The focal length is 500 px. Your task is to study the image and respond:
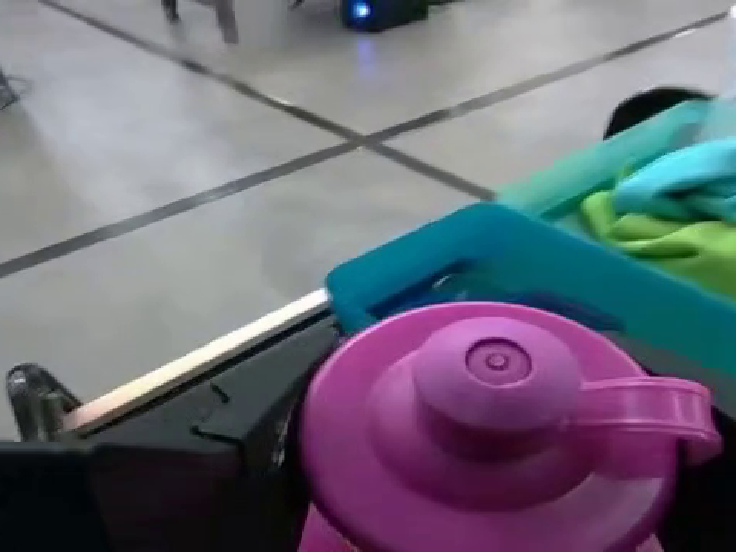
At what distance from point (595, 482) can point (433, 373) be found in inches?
1.03

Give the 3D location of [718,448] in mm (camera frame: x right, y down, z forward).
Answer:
(45, 22, 60)

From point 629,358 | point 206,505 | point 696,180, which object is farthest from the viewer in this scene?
point 696,180

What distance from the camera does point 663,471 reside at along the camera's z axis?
0.06 m

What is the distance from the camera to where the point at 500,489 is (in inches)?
2.49

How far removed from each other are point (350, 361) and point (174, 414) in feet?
0.09

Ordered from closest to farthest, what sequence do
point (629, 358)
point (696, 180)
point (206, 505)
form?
point (206, 505) → point (629, 358) → point (696, 180)

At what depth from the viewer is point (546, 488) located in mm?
63

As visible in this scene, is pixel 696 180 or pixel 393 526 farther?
pixel 696 180

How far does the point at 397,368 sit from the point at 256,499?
2.7cm

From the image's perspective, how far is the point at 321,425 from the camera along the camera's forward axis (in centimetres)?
7.4

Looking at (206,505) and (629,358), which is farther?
(629,358)

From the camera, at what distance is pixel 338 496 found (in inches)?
2.64

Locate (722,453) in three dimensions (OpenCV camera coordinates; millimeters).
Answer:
(46, 23, 60)

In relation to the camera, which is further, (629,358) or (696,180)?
(696,180)

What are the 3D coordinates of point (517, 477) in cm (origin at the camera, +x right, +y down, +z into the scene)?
(2.0, 2.6, 6.3)

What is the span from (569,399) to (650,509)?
0.058 ft

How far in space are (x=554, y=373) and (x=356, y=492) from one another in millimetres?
31

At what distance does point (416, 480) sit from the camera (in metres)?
0.07

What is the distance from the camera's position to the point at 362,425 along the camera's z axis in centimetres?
7.3

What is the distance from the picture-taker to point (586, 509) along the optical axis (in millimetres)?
62

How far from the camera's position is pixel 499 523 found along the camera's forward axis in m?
0.06
